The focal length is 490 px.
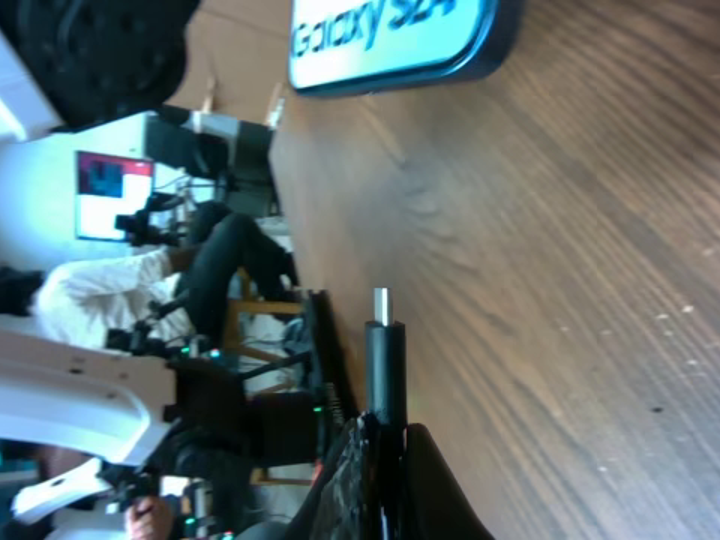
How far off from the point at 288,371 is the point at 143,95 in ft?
1.089

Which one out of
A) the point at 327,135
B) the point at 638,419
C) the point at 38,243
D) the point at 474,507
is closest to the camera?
the point at 638,419

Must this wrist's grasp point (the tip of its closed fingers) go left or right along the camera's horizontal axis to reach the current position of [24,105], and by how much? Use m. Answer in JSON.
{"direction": "left", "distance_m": 0.142}

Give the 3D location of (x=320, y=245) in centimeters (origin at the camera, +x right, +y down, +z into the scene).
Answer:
(-4.5, -2.9, 57.7)

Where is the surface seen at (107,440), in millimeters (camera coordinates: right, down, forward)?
(-169, 115, 341)

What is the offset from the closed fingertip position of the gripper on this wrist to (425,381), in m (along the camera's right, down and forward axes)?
(0.039, 0.045, 0.248)

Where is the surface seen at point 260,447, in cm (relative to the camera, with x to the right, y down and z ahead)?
(-7.9, 14.3, 40.0)

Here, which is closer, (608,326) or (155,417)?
(608,326)

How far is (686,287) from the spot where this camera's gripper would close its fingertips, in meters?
0.145

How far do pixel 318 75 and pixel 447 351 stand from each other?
0.794 feet

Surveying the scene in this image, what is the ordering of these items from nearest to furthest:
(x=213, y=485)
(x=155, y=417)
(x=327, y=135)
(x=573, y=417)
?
(x=573, y=417) < (x=155, y=417) < (x=213, y=485) < (x=327, y=135)

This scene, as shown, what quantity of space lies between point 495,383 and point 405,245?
14.5cm

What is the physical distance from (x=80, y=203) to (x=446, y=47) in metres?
3.246

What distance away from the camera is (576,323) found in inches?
8.77

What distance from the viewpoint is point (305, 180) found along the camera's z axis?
646 mm

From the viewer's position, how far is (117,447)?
0.348 metres

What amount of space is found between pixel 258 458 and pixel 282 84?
62.0 centimetres

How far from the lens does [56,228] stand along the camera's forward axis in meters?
3.121

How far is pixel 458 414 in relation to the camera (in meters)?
0.306

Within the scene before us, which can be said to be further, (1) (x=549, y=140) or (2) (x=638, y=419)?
(1) (x=549, y=140)

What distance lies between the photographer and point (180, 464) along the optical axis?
367 mm

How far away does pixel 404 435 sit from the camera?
0.087 metres

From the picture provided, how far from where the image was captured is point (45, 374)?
12.52 inches

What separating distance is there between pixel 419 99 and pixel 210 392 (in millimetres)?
280

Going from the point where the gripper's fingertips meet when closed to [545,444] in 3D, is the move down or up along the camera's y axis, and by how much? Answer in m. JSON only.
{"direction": "down", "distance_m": 0.053}

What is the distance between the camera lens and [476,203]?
301mm

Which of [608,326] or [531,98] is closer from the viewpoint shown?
[608,326]
